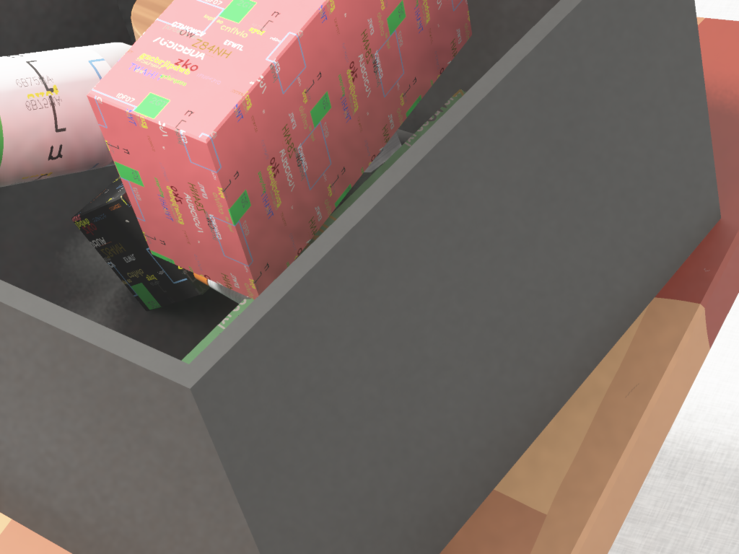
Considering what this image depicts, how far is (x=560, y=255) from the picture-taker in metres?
0.69

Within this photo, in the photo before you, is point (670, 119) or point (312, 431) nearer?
point (312, 431)

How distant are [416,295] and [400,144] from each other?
9.66 inches

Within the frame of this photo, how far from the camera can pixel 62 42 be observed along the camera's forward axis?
38.38 inches

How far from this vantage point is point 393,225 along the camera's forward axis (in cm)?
59.9

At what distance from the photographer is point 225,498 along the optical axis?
1.906ft

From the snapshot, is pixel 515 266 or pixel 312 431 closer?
pixel 312 431

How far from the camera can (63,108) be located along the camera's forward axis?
0.80 meters

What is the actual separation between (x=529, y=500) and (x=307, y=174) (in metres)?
0.16

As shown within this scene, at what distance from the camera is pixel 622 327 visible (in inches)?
29.64

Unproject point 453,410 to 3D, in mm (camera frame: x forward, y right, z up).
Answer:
(665, 33, -52)

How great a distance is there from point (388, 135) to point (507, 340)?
0.11 meters

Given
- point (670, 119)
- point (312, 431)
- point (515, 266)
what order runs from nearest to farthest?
point (312, 431)
point (515, 266)
point (670, 119)

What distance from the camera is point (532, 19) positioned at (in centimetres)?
77.9

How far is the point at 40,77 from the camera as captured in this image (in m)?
0.79

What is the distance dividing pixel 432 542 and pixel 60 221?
32.5 cm

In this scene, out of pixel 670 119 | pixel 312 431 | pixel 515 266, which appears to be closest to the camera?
pixel 312 431

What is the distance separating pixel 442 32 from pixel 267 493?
245mm

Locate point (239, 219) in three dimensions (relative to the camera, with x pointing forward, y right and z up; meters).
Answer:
(0.652, -0.050, 0.022)

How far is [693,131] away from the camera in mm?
751

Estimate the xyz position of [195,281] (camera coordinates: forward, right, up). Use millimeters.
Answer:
(786, -80, -2)

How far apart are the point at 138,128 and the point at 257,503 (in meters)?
0.15
